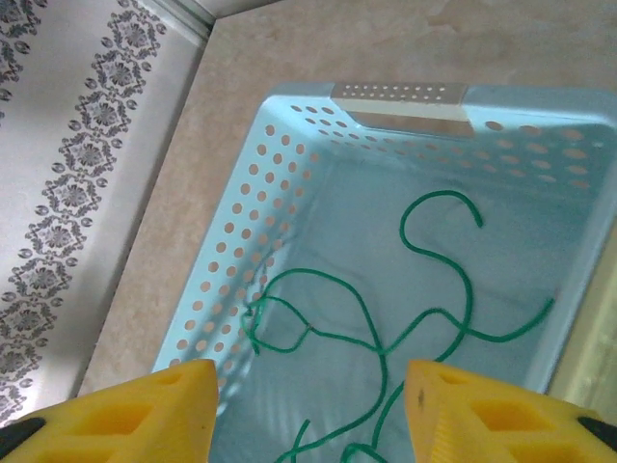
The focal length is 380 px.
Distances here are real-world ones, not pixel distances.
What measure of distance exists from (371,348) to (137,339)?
0.314m

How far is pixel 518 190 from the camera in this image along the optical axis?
0.690 feet

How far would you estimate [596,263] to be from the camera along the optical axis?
0.390 feet

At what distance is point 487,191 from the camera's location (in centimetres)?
22.4

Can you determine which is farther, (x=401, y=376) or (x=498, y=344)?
(x=401, y=376)

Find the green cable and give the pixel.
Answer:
(470,301)

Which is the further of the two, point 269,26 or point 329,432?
point 269,26

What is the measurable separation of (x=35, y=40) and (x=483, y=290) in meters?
0.549

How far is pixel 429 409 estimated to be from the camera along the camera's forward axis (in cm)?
7.7

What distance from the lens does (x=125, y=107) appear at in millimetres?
532

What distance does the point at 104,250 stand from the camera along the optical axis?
55.6cm

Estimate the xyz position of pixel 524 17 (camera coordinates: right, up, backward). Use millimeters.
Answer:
(139, 140, -241)

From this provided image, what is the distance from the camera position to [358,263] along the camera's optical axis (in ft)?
0.893

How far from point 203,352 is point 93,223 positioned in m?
0.357

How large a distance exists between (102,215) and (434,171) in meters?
0.481

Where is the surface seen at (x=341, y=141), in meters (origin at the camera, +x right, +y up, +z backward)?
(0.024, 0.069, -0.278)

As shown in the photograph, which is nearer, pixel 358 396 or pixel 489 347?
pixel 489 347

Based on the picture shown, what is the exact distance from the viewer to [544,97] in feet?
0.464

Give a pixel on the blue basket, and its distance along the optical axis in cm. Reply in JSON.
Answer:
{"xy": [289, 183], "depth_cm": 29.0}
